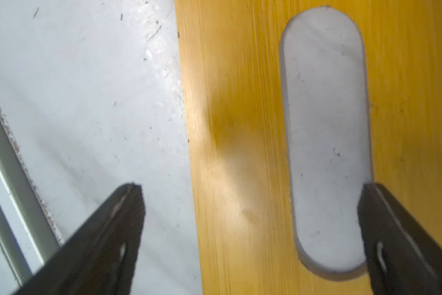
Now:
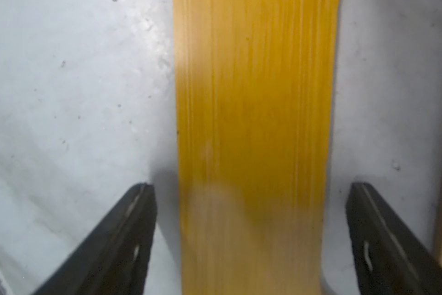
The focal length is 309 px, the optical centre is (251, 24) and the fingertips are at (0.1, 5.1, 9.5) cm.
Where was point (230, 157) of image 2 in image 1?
[223, 155]
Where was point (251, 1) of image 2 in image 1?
[226, 51]
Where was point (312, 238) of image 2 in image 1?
[285, 210]
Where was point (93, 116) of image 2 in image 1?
[134, 137]
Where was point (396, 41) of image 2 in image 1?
[322, 67]
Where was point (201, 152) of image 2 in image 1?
[204, 152]
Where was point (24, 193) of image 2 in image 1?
[90, 196]
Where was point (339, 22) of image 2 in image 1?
[282, 58]
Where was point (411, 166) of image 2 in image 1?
[347, 152]
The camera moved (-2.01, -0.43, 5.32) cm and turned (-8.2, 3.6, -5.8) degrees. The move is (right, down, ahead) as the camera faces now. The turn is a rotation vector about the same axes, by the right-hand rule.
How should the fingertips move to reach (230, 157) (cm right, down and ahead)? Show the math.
Match in image 1: (223, 155)
Lens distortion: small, but non-square pixels can throw off triangulation
Depth ≈ 9.4 cm
Right of the camera ≈ -0.6 cm
Down from the camera ≈ 3.8 cm
From the fingertips = (right, down, depth) − fingertips = (-0.6, 3.8, 9.4) − (0.1, 5.1, 9.5) = (-0.7, -1.3, -0.1) cm
Would closing now pinch that exact spot? maybe
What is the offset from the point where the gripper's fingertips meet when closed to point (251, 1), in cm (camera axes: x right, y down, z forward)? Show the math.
Match in image 1: (226, 51)
Lens distortion: small
Corrected for the turn = (226, 51) rotated by (8.2, -3.6, 5.8) degrees = (206, 3)
Shift in x = 206 − 251 = -45 px
Pixels from centre = 206 − 251 = -45 px
Depth = (focal length × move right − pixels from centre × move ahead) / shift = (309 × (-2.01) − (-45) × 5.32) / (-45) = (-621.09 − (-239.4)) / (-45) = -381.69 / (-45) = 8.5 cm
Right of the camera = (x − centre x) × depth / focal length = (251 − 251) × 8.5 / 309 = 0.0 cm
Down from the camera = (y − centre y) × depth / focal length = (1 − 24) × 8.5 / 309 = -0.6 cm
From the fingertips = (right, down, depth) − fingertips = (0.0, -0.6, 8.5) − (0.1, 5.1, 9.5) = (-0.1, -5.7, -1.0) cm
Would closing now pinch that exact spot? no
